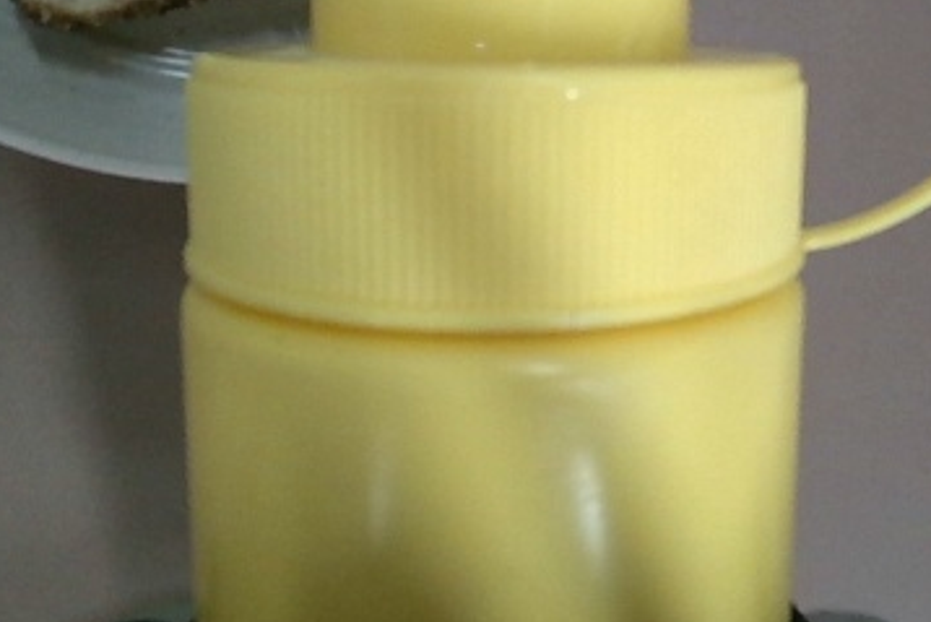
[request] From the tips of the fingers, how far is it to the yellow squeeze bottle seen at <495, 256>? In centimetres, please.
[reply] around 11.0 centimeters
